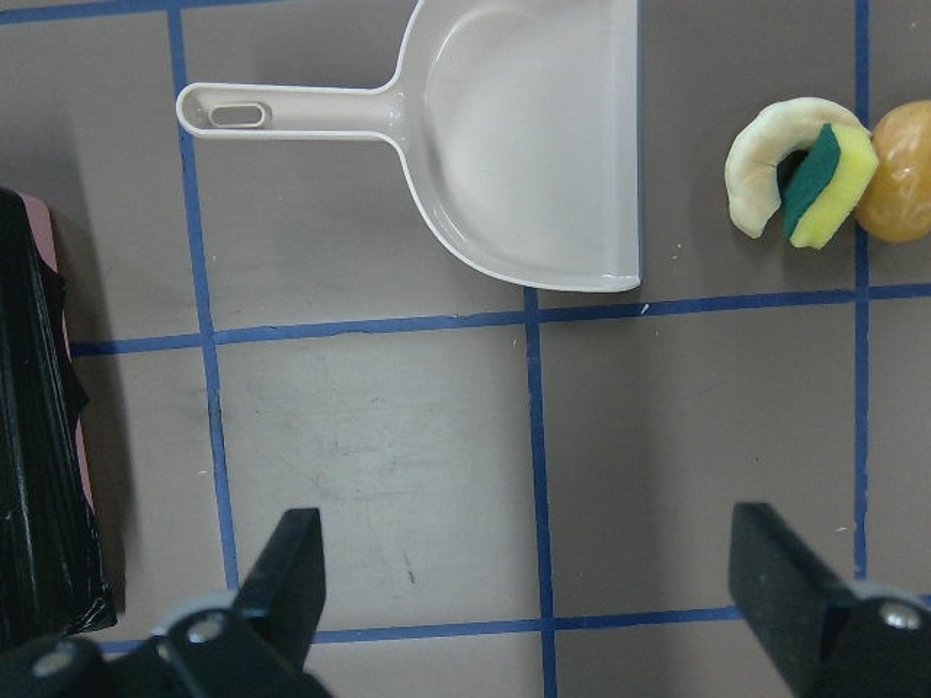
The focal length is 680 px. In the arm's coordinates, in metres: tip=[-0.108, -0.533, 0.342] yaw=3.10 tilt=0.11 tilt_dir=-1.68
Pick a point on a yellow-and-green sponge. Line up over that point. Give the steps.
Yellow-and-green sponge: at (829, 182)
Where the gripper would land: (500, 354)
Error right in the image ≈ 0.205 m
Error up in the image ≈ 0.113 m
Image right, in the arm's axes = (cos(yaw), sin(yaw)) = (cos(3.10), sin(3.10)) = (-0.999, 0.042)
Image up, in the arm's axes = (-sin(yaw), cos(yaw)) = (-0.042, -0.999)
Move = error right × image right + error up × image up = 0.205 × (-0.999, 0.042) + 0.113 × (-0.042, -0.999) = (-0.210, -0.104) m
New position = tip + move = (-0.108, -0.533) + (-0.210, -0.104) = (-0.318, -0.637) m
Distance to move = √((-0.210)² + (-0.104)²) = 0.234 m
Already lined up (within 0.02 m)? 0.234 ≥ 0.02, so no
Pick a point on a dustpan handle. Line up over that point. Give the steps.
Dustpan handle: at (214, 109)
Where the gripper would land: (500, 354)
Error right in the image ≈ -0.168 m
Error up in the image ≈ 0.155 m
Image right, in the arm's axes = (cos(yaw), sin(yaw)) = (cos(3.10), sin(3.10)) = (-0.999, 0.042)
Image up, in the arm's axes = (-sin(yaw), cos(yaw)) = (-0.042, -0.999)
Move = error right × image right + error up × image up = -0.168 × (-0.999, 0.042) + 0.155 × (-0.042, -0.999) = (0.161, -0.162) m
New position = tip + move = (-0.108, -0.533) + (0.161, -0.162) = (0.053, -0.695) m
Distance to move = √(0.161² + (-0.162)²) = 0.228 m
Already lined up (within 0.02 m)? 0.228 ≥ 0.02, so no
